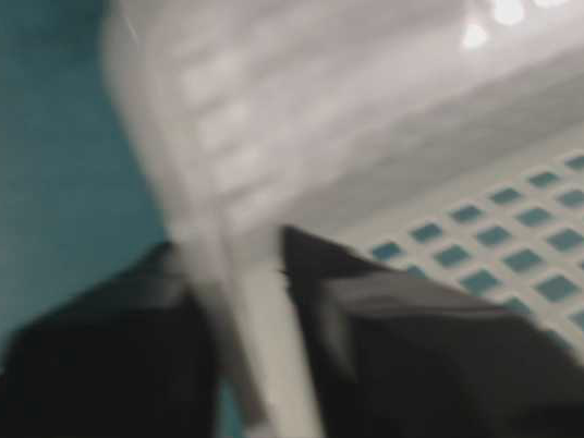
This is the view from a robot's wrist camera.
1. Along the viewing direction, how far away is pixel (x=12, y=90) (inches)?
7.9 inches
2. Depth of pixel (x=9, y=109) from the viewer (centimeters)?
20.2 centimeters
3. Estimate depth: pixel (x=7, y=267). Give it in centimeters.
22.0 centimeters
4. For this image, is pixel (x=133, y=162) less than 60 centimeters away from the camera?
yep
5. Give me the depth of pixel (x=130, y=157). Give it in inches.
8.7 inches
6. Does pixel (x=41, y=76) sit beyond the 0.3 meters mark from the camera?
nope
